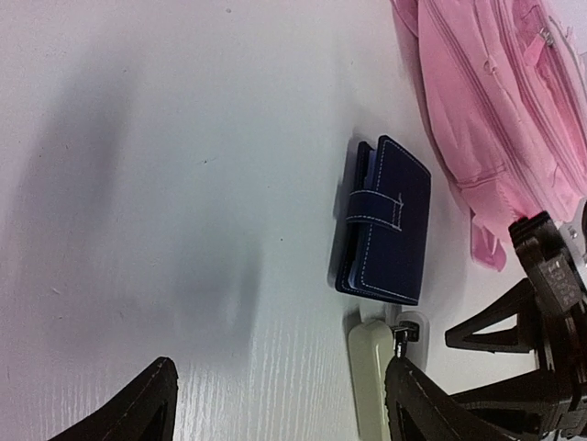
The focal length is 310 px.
Of point 512,14 and point 470,299, the camera is closer to point 512,14.
Of the pale stapler at 371,386 and point 440,97, the one with the larger depth is point 440,97.
A straight line from the pale stapler at 371,386 to the navy wallet at 385,220 would be 107 mm long.
The depth of the navy wallet at 385,220 is 189 mm.
Point 321,393 sits 179 mm from the camera.
Point 138,175 lies at roughly 149 mm from the camera.
